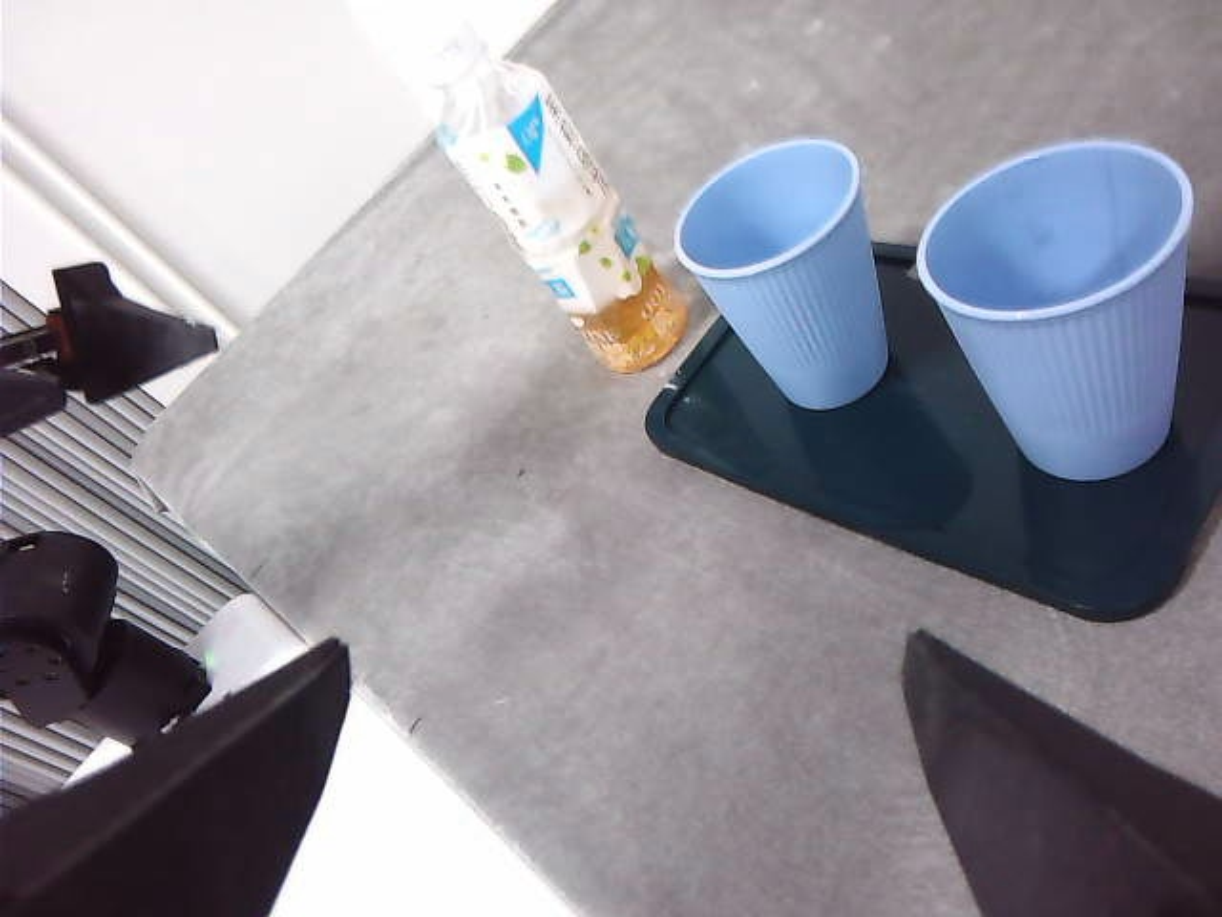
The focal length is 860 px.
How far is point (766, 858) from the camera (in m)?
0.319
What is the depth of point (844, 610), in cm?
36.2
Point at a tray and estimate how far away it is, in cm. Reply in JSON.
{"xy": [913, 467], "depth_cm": 38.3}
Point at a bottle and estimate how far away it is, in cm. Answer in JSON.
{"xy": [506, 132], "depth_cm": 39.3}
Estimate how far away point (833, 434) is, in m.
0.416
